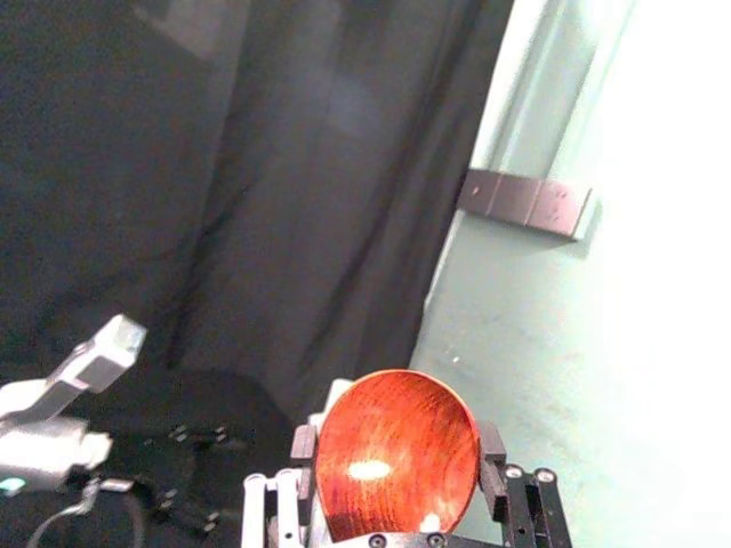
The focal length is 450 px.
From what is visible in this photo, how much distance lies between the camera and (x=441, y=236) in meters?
0.963

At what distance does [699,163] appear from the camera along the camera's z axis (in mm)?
658

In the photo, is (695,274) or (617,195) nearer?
(695,274)

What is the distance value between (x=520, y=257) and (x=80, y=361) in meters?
0.739

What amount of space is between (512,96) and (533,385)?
0.572 m

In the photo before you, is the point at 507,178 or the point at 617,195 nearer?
the point at 617,195

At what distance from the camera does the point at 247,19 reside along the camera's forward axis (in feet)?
2.317

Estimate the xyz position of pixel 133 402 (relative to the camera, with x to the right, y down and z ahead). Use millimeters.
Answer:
(-376, 206, 724)

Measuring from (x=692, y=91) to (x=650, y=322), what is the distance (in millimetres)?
359

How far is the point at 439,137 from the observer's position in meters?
0.924

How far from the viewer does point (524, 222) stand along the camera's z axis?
817 millimetres

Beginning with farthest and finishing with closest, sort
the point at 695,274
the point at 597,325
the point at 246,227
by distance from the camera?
the point at 246,227 > the point at 597,325 > the point at 695,274

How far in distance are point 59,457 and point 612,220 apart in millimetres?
793

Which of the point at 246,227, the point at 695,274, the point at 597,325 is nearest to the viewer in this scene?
the point at 695,274

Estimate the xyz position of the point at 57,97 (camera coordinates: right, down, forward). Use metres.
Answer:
(-0.434, -0.252, 0.630)

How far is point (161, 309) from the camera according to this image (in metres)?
0.788

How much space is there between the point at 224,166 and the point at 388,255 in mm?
374

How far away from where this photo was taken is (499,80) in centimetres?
92.9

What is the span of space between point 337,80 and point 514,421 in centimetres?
69.7

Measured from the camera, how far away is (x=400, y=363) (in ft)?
3.217

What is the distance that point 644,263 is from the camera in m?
0.693

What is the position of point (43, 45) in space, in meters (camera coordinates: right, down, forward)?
(-0.437, -0.314, 0.608)

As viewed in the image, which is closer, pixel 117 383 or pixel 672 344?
pixel 672 344
